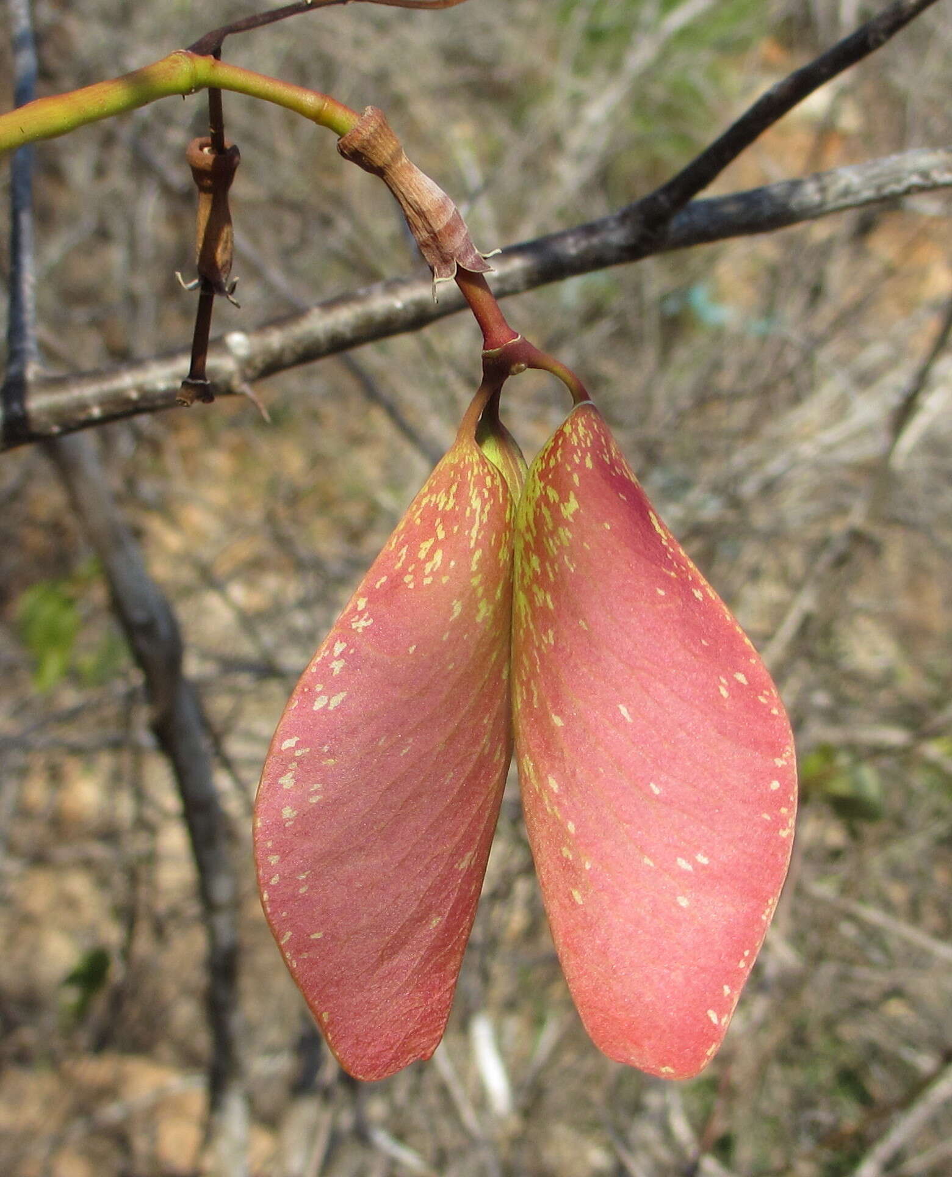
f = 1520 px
the pink winged fruit at (400, 764) observed depth (meters)	0.113
estimated width of the pink winged fruit at (400, 764) (meters)	0.017
physical length of the pink winged fruit at (400, 764) (meters)	0.052
range the red stem at (485, 311) to the pink winged fruit at (400, 764) (meters)	0.034
